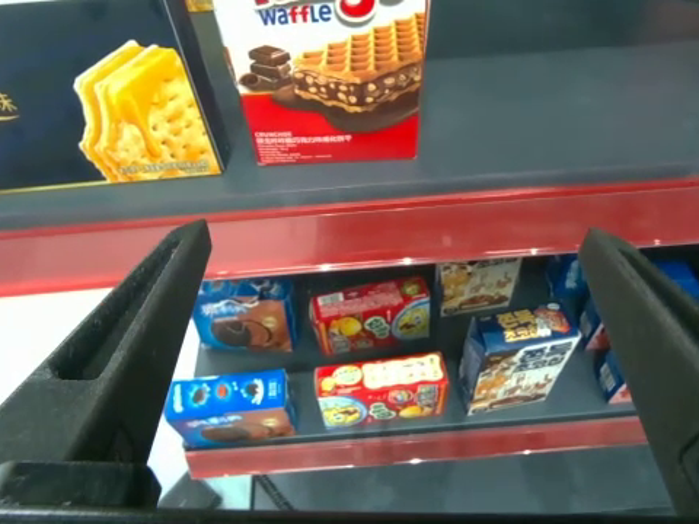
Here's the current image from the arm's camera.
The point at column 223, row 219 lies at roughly 25.9 cm from the camera.
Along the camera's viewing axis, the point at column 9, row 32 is 21.3 cm out.
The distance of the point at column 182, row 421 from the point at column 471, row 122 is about 41.1 cm.
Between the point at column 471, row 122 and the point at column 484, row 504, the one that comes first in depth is the point at column 471, row 122.
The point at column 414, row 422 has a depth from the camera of 54.1 cm.
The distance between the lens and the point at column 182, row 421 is 49.9 cm.
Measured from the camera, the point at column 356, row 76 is 23.7 cm away.
